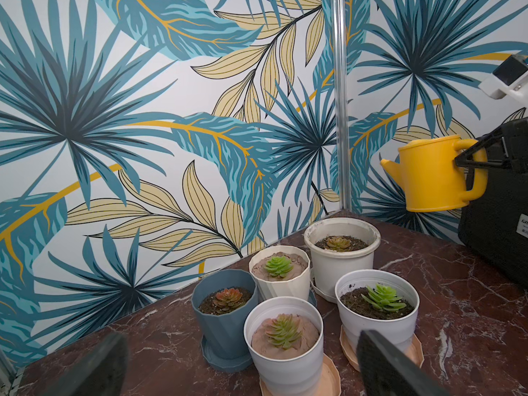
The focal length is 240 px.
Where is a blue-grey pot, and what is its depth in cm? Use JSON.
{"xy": [222, 328], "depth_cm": 44.1}
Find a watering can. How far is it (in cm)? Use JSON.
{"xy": [427, 174], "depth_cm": 42.6}
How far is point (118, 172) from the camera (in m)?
0.63
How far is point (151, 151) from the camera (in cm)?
65.8
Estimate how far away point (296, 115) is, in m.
0.88
